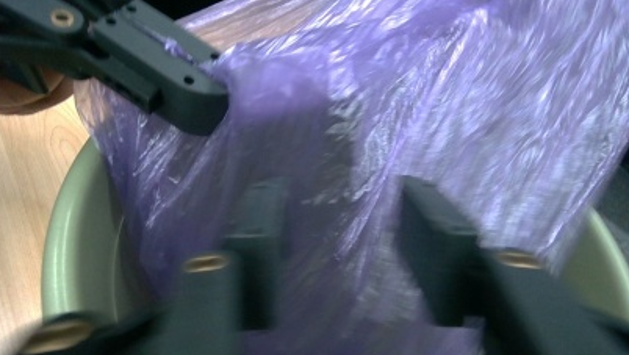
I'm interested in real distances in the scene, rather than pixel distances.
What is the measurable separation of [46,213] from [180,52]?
0.287 metres

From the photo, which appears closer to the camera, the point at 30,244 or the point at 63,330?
the point at 63,330

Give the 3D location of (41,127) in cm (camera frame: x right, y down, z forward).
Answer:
(-28.9, -5.3, 35.5)

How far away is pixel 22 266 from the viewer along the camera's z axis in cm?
27.0

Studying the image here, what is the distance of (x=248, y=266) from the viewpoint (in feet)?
0.211

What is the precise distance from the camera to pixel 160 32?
0.355ft

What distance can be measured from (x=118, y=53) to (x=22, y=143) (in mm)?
337

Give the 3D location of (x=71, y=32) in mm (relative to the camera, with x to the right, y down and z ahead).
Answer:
(-70, -42, 96)

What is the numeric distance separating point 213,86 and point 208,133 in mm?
17

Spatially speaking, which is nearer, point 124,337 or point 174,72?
point 124,337

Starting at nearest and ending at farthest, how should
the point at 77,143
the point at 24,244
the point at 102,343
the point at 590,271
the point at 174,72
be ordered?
1. the point at 102,343
2. the point at 174,72
3. the point at 590,271
4. the point at 24,244
5. the point at 77,143

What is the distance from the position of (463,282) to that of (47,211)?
35.7 cm

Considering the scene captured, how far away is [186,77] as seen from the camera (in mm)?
101

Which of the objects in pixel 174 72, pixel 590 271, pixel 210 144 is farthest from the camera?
pixel 590 271

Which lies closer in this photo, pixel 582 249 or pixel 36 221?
pixel 582 249

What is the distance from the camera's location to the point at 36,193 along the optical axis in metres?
0.310

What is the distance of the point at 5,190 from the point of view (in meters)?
0.305

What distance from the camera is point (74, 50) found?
0.097 meters

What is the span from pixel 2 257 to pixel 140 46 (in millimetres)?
282

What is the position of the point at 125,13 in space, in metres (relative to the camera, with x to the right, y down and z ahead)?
(-0.060, -0.053, 0.107)

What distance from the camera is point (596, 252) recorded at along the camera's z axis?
148 millimetres

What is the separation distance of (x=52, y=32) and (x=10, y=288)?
26.1 cm

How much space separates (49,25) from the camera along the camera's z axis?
0.095 meters
